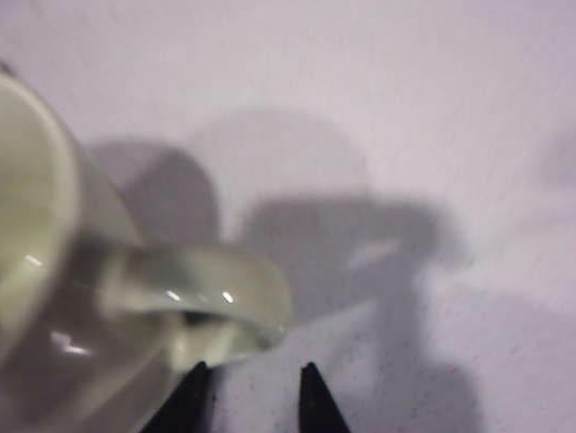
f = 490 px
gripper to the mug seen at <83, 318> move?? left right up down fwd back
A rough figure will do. 4 cm left, then 1 cm up, then 1 cm forward
